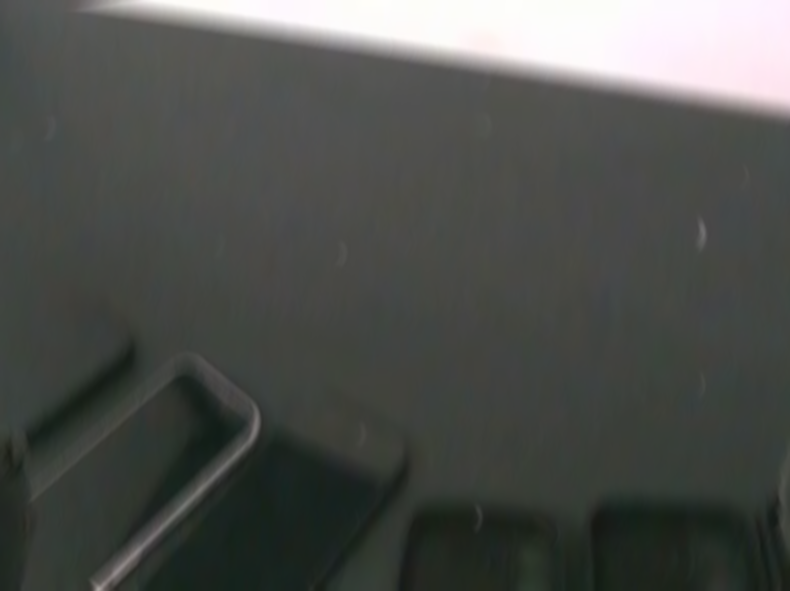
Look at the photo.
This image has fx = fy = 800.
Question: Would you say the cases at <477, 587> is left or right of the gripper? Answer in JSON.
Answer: {"result": "right"}

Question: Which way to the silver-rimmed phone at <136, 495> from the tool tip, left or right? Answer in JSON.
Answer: {"result": "left"}

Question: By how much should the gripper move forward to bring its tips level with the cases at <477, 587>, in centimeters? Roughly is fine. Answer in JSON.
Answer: {"result_cm": 18}

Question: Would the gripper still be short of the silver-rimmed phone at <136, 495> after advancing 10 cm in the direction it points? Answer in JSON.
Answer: {"result": true}

